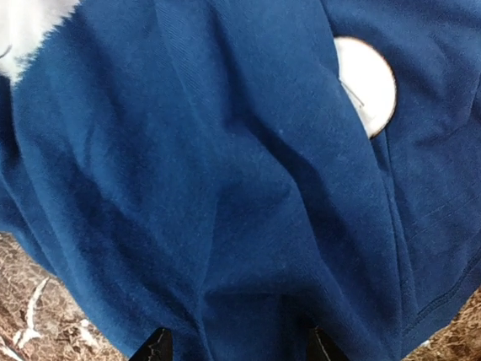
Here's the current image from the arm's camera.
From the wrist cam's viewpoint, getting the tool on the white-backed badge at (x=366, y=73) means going up.
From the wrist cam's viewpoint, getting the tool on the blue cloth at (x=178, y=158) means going up.
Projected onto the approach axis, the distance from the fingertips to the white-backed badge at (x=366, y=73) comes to five centimetres.
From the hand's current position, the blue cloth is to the left.
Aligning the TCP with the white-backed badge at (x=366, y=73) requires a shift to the right.
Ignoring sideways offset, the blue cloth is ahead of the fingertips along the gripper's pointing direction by four centimetres.
